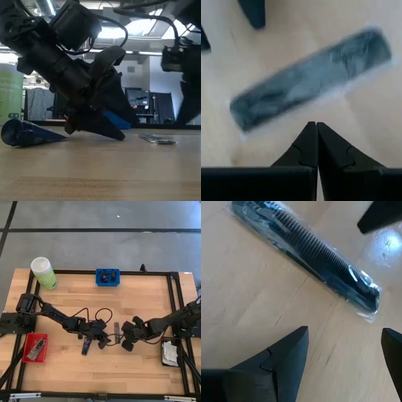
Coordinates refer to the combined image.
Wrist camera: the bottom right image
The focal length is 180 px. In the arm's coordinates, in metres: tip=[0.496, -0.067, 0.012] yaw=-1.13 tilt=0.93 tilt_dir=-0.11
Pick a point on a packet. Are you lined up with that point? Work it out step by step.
Packet: at (309, 254)
Going straight down, the gripper lands at: (330, 338)
Offset right in the image ≈ -0.020 m
Offset up in the image ≈ 0.058 m
Image right, in the arm's axes = (cos(yaw), sin(yaw)) = (cos(-1.13), sin(-1.13)) = (0.427, -0.904)
Image up, in the arm's axes = (-sin(yaw), cos(yaw)) = (0.904, 0.427)
Move = offset right × image right + offset up × image up = -0.020 × (0.427, -0.904) + 0.058 × (0.904, 0.427) = (0.044, 0.043) m
Target = tip + move = (0.496, -0.067) + (0.044, 0.043) = (0.540, -0.024) m
Length of the move = √(0.044² + 0.043²) = 0.062 m
Lined up (within 0.02 m)? 0.062 ≥ 0.02, so no
